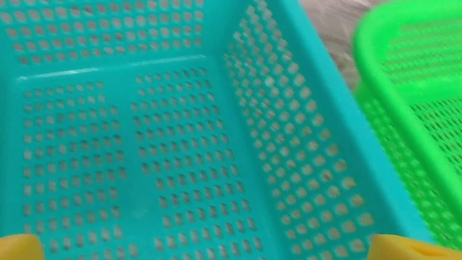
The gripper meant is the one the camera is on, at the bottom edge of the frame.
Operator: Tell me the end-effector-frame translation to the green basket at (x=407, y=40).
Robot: Right 174 mm, up 22 mm and forward 216 mm
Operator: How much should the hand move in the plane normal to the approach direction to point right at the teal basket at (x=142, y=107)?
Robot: Left 55 mm and down 36 mm
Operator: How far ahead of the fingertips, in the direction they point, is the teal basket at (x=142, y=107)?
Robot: ~204 mm
